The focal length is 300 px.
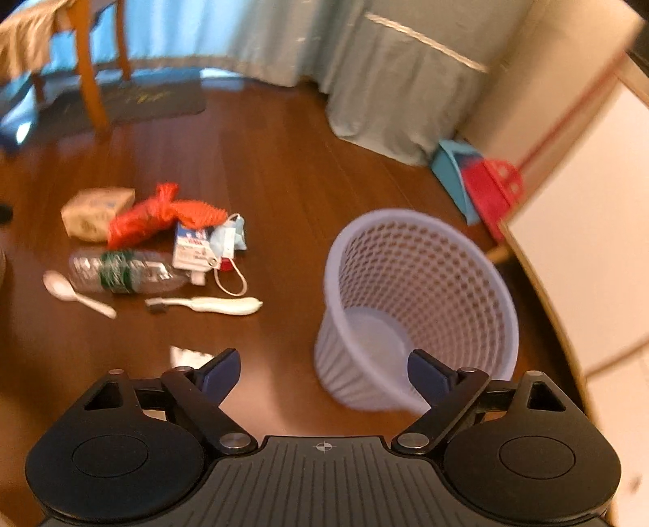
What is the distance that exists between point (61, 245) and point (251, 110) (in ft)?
1.86

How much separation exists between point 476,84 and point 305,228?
57.9cm

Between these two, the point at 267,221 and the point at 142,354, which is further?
the point at 267,221

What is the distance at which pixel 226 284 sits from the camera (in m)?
0.41

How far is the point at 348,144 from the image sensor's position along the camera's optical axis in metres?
0.69

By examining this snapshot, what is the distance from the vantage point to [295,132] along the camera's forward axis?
660mm

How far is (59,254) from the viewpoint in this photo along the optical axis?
360 millimetres

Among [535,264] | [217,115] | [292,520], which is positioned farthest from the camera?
[217,115]

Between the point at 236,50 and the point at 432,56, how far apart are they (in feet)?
1.88

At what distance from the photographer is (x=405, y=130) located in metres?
0.66

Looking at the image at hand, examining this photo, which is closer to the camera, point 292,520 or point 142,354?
point 292,520

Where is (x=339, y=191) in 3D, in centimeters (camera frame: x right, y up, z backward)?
(5.9, 18.2, -58.1)

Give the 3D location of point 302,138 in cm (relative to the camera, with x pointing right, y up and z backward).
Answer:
(-1.9, 34.3, -65.3)

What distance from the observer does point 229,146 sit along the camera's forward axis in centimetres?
57.8

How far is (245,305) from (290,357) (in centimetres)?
9.3

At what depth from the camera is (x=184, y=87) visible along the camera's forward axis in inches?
27.32

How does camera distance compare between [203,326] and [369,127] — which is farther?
[369,127]

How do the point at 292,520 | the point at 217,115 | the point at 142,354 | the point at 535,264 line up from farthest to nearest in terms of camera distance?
the point at 217,115, the point at 535,264, the point at 142,354, the point at 292,520

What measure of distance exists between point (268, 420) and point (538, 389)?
1.070 feet

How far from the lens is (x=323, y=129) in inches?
27.37

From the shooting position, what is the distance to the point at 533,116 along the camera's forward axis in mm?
585

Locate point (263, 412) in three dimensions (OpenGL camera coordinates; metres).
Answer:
(-0.059, -0.164, -0.339)

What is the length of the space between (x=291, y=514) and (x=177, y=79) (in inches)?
41.77
